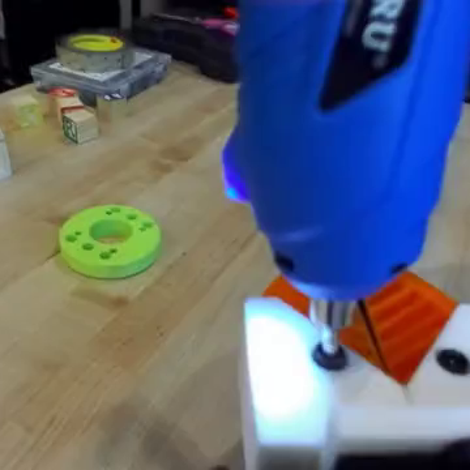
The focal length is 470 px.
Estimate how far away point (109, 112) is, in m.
0.643
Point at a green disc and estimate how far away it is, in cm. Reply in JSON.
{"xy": [109, 235], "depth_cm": 43.9}
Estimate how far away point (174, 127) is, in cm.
65.4
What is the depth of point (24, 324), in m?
0.357
